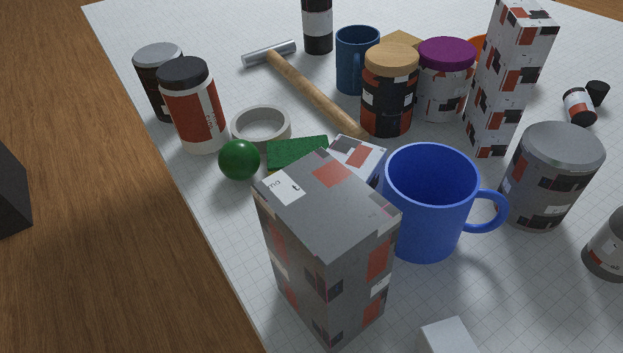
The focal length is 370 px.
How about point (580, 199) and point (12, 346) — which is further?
point (12, 346)

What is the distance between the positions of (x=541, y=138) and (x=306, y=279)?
0.28m

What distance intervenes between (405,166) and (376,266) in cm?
16.8

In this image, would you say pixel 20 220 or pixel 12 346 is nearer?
pixel 12 346

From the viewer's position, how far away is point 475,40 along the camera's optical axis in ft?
2.16

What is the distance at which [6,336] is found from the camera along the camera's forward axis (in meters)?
1.02

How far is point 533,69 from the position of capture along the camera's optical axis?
0.41 meters

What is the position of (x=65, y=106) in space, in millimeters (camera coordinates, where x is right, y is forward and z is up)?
(-1222, 1815, 349)

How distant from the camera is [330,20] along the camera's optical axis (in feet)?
2.29

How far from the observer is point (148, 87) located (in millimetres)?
558

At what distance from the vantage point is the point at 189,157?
1.793ft

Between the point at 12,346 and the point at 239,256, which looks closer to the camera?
the point at 239,256

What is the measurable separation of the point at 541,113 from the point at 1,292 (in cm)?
148.7

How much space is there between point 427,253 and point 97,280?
1101 millimetres

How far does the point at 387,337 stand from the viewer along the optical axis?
0.35 metres

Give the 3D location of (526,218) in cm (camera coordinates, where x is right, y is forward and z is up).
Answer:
(23.7, 40.3, -4.7)

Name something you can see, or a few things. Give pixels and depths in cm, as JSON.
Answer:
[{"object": "mug", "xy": [435, 185], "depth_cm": 42.8}, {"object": "box", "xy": [507, 73], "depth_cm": 41.3}, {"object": "jar", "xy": [444, 78], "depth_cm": 50.4}, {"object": "battery", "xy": [580, 107], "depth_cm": 52.2}]

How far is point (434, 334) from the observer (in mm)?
313
